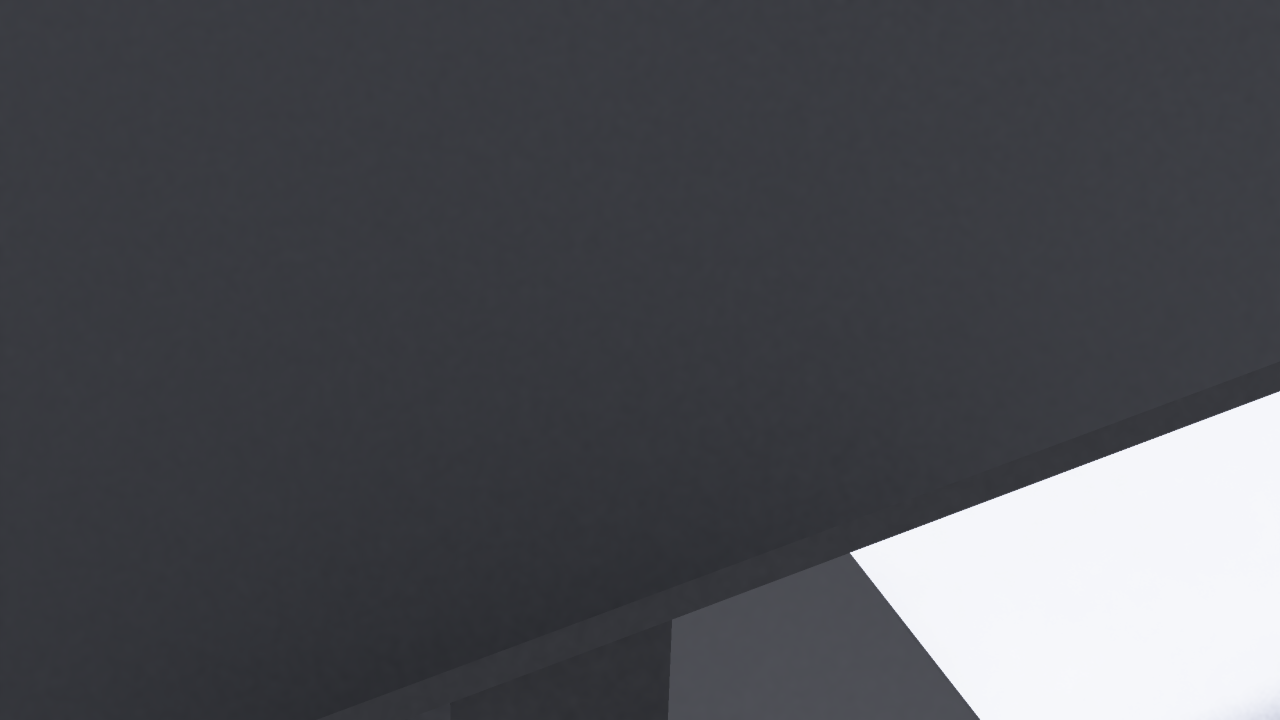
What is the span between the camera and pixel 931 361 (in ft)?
2.585

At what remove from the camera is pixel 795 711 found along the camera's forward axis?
88.6cm

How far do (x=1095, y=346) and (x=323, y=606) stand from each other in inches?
7.38

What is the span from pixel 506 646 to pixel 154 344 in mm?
138

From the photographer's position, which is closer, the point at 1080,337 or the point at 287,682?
the point at 287,682

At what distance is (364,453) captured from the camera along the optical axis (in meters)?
0.720

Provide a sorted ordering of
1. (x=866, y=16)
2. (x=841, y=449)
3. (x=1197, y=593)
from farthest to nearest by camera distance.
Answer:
(x=1197, y=593) > (x=841, y=449) > (x=866, y=16)

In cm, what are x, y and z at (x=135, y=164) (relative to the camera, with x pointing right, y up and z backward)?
(-8.9, 3.4, -64.4)

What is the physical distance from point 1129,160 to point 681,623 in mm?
192

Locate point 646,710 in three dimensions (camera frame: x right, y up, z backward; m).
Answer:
(0.001, -0.080, -0.835)

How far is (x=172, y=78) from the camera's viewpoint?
0.635 meters

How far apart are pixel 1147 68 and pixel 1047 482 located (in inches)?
8.62

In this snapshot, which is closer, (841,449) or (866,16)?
(866,16)

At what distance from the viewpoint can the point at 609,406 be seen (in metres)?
0.746

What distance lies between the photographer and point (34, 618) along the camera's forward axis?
0.704 meters

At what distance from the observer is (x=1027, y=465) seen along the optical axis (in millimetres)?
830

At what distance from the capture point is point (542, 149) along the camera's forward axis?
690 millimetres

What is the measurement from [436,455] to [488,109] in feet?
0.280

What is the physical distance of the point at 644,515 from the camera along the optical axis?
774 millimetres

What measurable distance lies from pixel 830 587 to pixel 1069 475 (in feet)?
0.274

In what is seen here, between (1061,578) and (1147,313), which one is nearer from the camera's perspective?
(1147,313)

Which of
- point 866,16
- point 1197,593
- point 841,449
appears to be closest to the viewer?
point 866,16

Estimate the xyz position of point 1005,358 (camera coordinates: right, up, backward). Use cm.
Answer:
(8.0, 0.0, -80.0)
